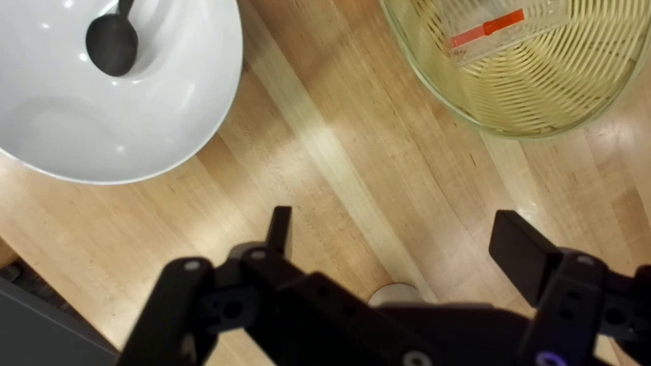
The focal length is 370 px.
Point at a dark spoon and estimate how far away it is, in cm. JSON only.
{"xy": [112, 37], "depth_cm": 24.6}
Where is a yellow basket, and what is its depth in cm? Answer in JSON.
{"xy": [530, 92], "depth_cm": 28.6}
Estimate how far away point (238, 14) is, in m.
0.204
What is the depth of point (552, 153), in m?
0.330
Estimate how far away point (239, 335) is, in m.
0.366
